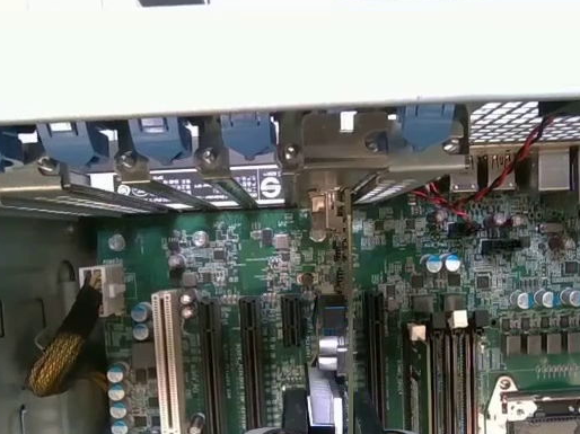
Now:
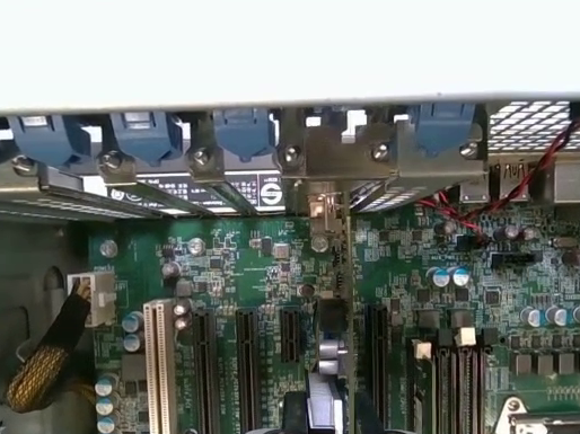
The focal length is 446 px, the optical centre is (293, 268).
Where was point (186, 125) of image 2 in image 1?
[195, 128]
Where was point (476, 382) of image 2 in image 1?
[469, 363]
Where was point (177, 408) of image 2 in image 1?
[185, 393]
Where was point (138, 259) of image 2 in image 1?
[145, 252]
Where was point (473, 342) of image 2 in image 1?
[465, 324]
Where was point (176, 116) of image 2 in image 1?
[186, 120]
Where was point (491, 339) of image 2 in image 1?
[482, 322]
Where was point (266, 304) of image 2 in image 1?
[268, 293]
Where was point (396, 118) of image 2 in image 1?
[385, 116]
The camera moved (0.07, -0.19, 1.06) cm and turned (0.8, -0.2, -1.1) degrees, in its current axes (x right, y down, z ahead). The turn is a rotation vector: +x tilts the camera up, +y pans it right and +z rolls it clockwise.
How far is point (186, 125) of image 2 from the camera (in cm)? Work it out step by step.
In image 1: (195, 128)
Lens distortion: small
With the camera's turn undone = (195, 128) rotated by (-0.8, 0.2, 1.1) degrees = (200, 133)
Disparity in x = 200 - 186 = 14 px
Pixels from centre = 200 - 293 = -93 px
Depth = (focal length * move right - pixels from centre * move ahead) / disparity = (446 * 0.07 - (-93) * 1.06) / 14 = (31.22 - (-98.58)) / 14 = 129.8 / 14 = 9.3 cm
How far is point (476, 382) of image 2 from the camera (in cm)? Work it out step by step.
In image 1: (469, 363)
Lens distortion: small
With the camera's turn undone = (469, 363) rotated by (-0.8, 0.2, 1.1) degrees = (469, 373)
Disparity in y = 373 - 382 = -9 px, too small to triangulate
Estimated depth ≈ 21.4 cm
